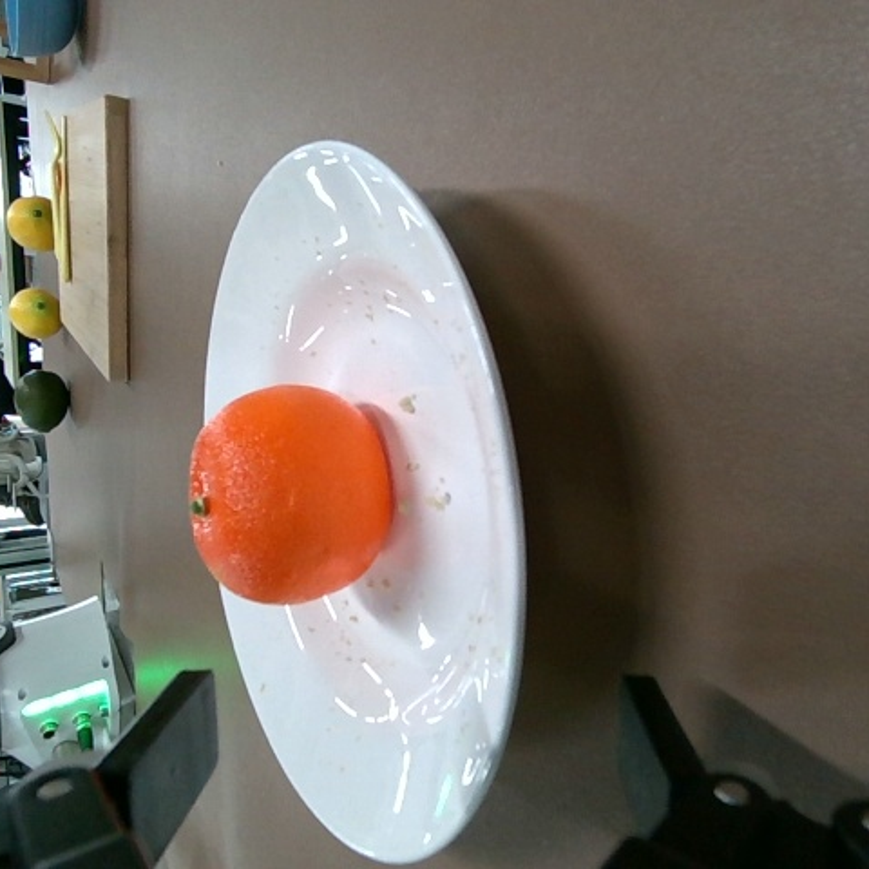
Input: Suppose the image is cut down the middle and the two halves trade places. Would the orange at (290,489) then sit in the right-hand half?
(A) yes
(B) no
Output: A
Input: Imagine arms parked at each side of the frame. Which arm, right or left, would need to stretch less to reach the orange at (290,489)?
(A) right
(B) left
Output: B
